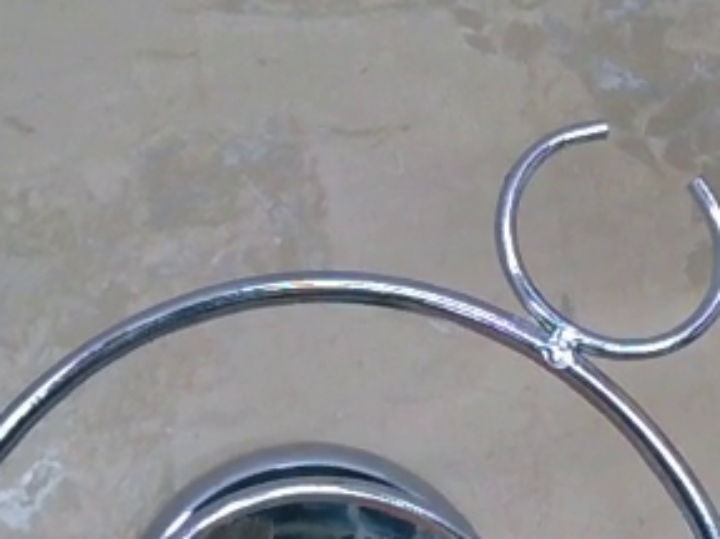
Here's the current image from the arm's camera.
| 3D dist the point at [232, 337] to the point at [520, 124] (centimetres) | 15.4 |
| lens-to-point at [520, 124] distance (centimetres) | 46.8 |
| the point at [124, 141] depth estimate (centimetres) | 45.4 |
